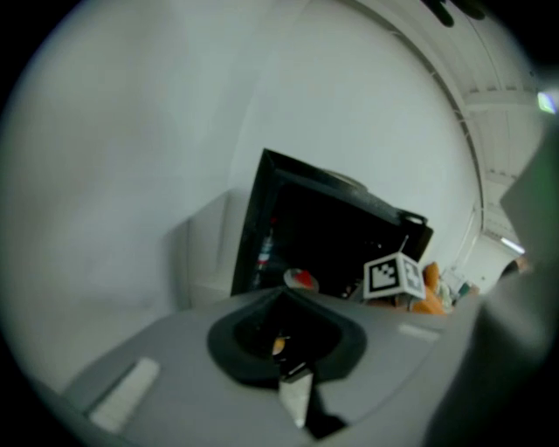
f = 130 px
Q1. Estimate depth: the spot at 302,102. (in cm) Use a full sentence.
A1. The spot at 302,102 lies at roughly 45.6 centimetres from the camera.

Q2. The spot at 213,245 or the spot at 261,203, farther from camera? Use a full sentence.
A2. Between the spot at 213,245 and the spot at 261,203, the one lying at greater depth is the spot at 213,245.

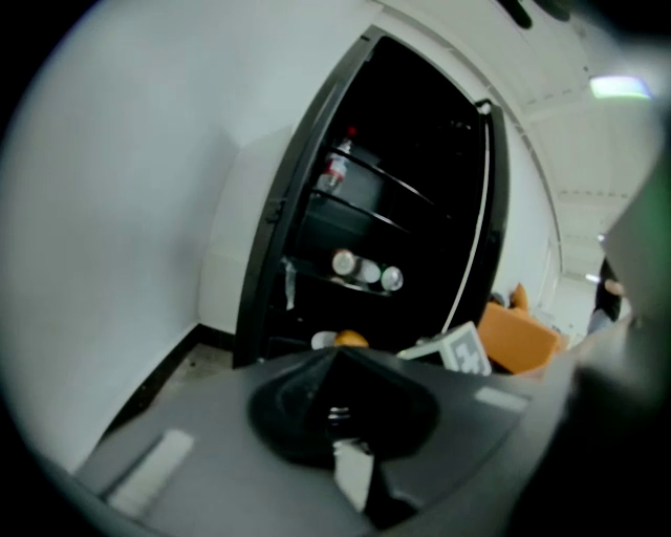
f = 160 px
Q3. Estimate depth: the spot at 261,266. (in cm) Use a full sentence.
A3. The spot at 261,266 lies at roughly 16.6 centimetres from the camera.

Q4. The spot at 338,144 or the spot at 455,339, farther from camera? Use a full sentence.
A4. Between the spot at 338,144 and the spot at 455,339, the one lying at greater depth is the spot at 338,144.

